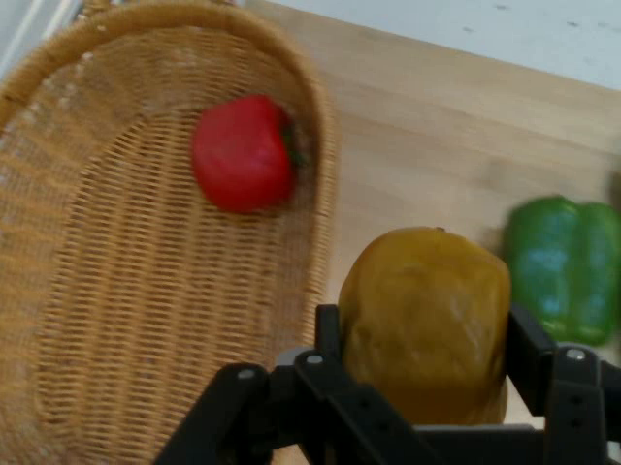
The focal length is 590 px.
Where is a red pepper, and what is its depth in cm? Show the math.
Position in the image: (242, 152)
Endpoints: (228, 102), (262, 209)
Span in pixels = √((262 - 228)² + (209 - 102)²) = 112 px
Real span ≈ 7.0 cm
Depth = focal length · real span / span in pixels = 590 · 7.0 / 112 = 36.9 cm
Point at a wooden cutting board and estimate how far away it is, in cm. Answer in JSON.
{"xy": [437, 145], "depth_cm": 40.0}
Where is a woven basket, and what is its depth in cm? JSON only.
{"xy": [116, 319], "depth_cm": 41.0}
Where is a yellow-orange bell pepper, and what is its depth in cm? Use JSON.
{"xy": [425, 315], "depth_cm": 15.6}
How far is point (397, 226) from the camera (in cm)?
38.9
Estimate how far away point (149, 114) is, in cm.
45.6
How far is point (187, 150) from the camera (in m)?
0.45
